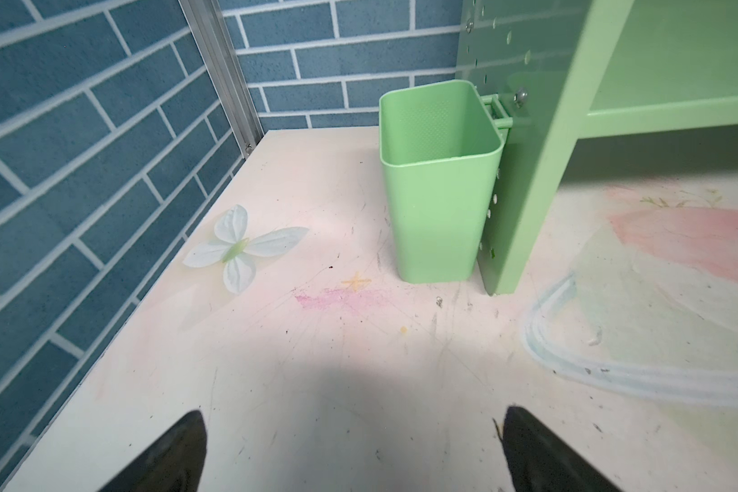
Let's figure out how wide the small green cup is. ~5.9 centimeters.
distance from camera to the small green cup? ~16.2 centimeters.
